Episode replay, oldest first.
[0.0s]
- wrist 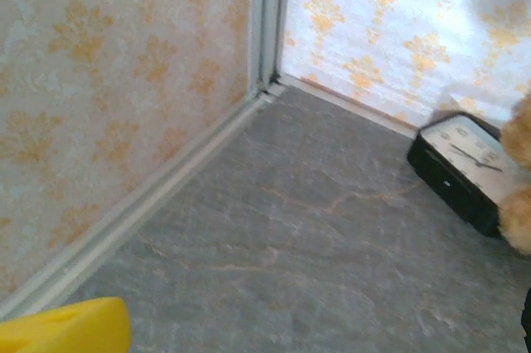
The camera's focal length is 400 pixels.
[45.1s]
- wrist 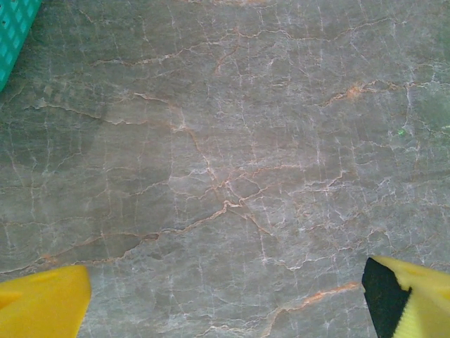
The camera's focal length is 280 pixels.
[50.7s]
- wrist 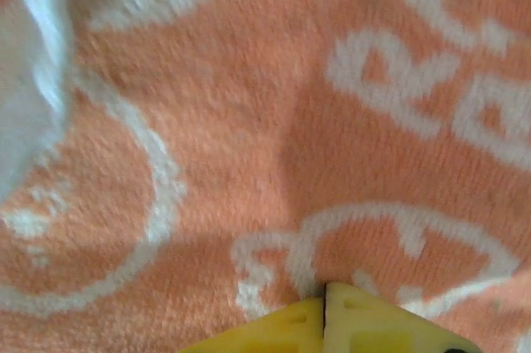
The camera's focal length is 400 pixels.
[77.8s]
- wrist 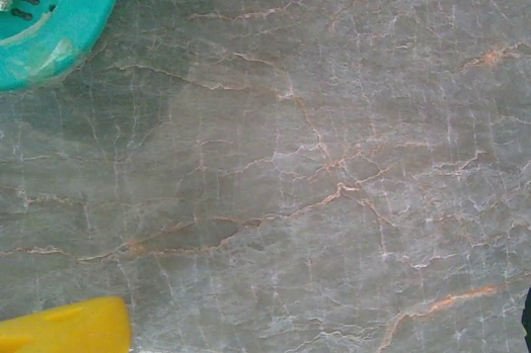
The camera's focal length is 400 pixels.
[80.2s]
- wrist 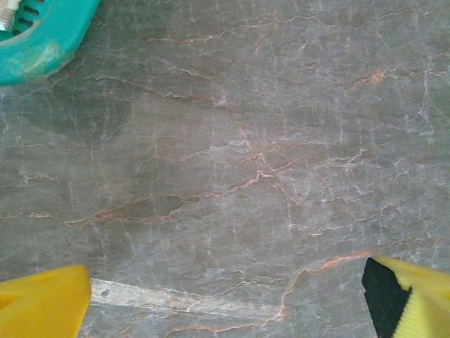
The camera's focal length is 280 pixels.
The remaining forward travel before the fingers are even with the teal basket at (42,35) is 11.9 cm.
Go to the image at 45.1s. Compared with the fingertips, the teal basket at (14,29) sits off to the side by 12.0 cm left.
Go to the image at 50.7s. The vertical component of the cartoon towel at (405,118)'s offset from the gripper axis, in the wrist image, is 4.0 cm up.
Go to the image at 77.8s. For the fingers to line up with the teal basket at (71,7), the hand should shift 7.8 cm left.
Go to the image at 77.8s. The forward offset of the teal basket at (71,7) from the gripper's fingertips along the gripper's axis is 5.8 cm.
